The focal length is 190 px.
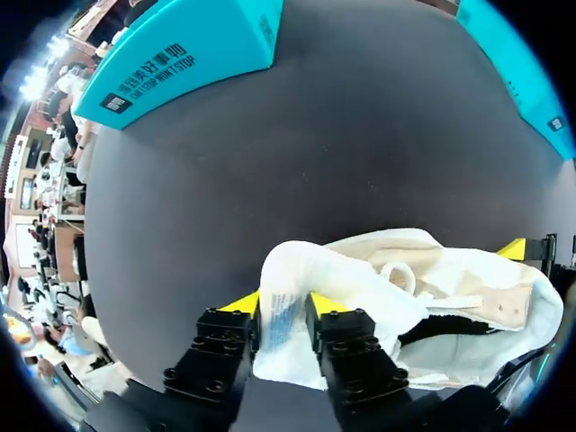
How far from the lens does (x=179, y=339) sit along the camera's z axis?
0.200m

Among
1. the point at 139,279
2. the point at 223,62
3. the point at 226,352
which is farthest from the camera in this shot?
the point at 139,279

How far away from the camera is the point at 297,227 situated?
0.163 metres

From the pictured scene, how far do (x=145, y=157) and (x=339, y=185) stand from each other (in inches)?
10.94

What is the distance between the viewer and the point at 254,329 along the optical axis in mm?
91

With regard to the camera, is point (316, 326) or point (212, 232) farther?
point (212, 232)

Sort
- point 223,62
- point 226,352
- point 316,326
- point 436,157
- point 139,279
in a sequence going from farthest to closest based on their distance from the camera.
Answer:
point 139,279 > point 223,62 > point 436,157 > point 316,326 > point 226,352

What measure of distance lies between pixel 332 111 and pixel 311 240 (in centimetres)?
12.3

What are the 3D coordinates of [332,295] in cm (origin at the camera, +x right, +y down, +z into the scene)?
(2.9, 4.8, 11.2)

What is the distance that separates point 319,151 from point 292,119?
0.045 m

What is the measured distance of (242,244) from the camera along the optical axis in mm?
175

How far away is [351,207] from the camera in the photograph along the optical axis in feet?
0.499

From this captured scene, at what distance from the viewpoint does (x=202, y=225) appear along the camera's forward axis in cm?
18.7

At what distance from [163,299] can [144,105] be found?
12.05 inches

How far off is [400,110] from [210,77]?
229 mm

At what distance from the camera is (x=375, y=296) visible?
0.105 m

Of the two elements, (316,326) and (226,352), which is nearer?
(226,352)

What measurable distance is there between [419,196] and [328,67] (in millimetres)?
167

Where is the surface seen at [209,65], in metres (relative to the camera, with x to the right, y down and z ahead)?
(-0.092, -0.185, 0.157)

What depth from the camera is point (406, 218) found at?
140 millimetres

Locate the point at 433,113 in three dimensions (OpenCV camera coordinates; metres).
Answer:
(0.152, -0.110, 0.130)

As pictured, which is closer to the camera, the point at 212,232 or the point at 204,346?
the point at 204,346

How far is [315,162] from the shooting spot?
160 mm
